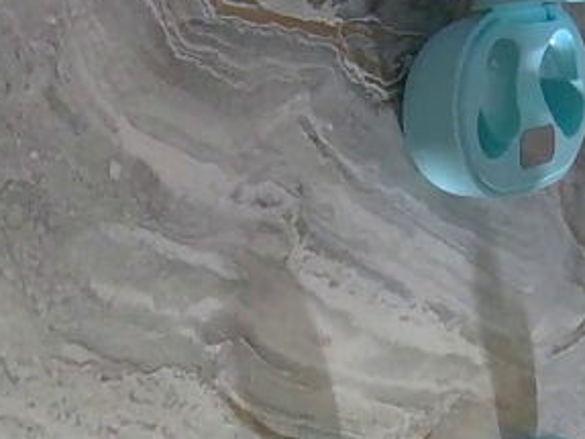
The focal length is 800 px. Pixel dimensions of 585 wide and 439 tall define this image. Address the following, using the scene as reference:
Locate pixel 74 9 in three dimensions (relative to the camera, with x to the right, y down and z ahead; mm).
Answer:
(-34, -32, 123)

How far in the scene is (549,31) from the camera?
19.3cm

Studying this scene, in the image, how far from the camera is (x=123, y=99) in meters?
0.131

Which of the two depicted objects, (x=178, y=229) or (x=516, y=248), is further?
(x=516, y=248)

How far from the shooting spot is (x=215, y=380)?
0.149m

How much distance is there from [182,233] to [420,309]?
77 mm

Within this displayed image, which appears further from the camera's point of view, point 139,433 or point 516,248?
point 516,248

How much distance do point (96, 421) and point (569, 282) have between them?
0.170 metres

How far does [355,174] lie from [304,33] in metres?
0.032

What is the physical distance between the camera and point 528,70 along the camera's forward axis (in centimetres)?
18.9

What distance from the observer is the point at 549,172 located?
19.7 cm

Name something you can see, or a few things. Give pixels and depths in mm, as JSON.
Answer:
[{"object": "teal charging case", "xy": [502, 99], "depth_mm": 183}]

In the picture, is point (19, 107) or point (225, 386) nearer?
point (19, 107)

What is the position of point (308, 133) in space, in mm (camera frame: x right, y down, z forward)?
(3, -17, 164)

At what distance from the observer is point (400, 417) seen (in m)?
0.194

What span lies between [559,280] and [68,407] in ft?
0.552

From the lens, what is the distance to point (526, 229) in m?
0.231

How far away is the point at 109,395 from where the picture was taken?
13.1 cm
